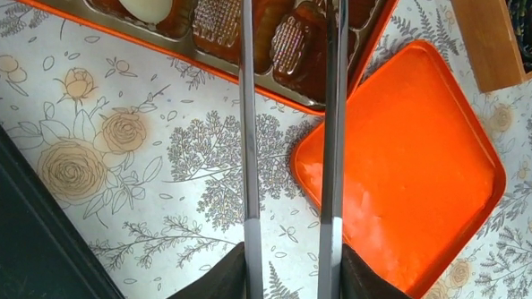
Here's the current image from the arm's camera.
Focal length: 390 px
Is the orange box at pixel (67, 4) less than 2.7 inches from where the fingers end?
No.
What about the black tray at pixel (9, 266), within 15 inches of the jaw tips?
Yes.
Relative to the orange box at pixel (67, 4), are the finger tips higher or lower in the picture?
Lower.
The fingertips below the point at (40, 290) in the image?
No.
